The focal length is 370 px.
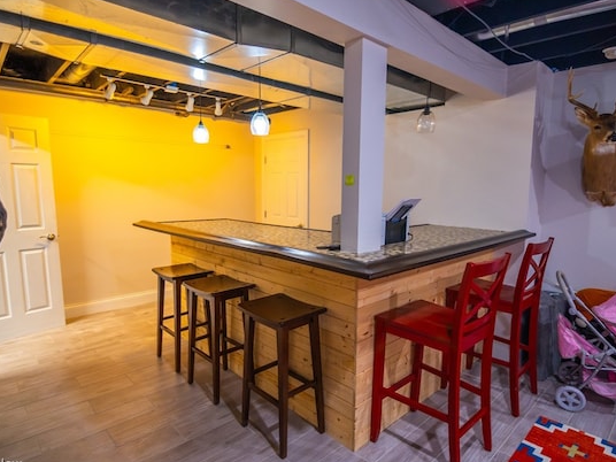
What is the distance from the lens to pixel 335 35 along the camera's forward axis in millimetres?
1845

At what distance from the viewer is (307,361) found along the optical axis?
223 centimetres

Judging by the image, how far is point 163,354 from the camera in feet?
10.5

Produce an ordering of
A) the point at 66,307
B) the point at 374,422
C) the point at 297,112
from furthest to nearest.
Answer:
1. the point at 297,112
2. the point at 66,307
3. the point at 374,422

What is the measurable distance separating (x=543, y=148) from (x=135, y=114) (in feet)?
13.9

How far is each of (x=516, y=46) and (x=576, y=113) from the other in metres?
0.68

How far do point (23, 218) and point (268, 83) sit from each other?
2641 millimetres

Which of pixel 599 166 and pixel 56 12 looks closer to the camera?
pixel 56 12

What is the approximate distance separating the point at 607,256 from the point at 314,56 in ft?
9.17

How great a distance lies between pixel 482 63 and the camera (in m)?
2.66

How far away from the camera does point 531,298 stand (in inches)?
91.9

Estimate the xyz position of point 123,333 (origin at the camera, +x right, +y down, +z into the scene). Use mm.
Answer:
(-1790, 1002, 3653)

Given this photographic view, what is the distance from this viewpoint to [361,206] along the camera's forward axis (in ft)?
6.57

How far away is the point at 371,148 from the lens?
2008mm

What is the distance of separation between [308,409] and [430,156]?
2475 millimetres

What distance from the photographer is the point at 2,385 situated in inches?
108

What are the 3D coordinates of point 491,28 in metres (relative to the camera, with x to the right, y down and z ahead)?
(1.20, -1.32, 2.33)

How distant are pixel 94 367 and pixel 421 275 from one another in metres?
2.63

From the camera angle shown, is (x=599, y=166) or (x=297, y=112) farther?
(x=297, y=112)

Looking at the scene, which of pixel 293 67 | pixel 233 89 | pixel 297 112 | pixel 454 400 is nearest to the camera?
pixel 454 400

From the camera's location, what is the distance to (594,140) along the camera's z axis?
2636 mm

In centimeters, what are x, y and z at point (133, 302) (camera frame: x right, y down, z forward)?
(-210, 87, 454)
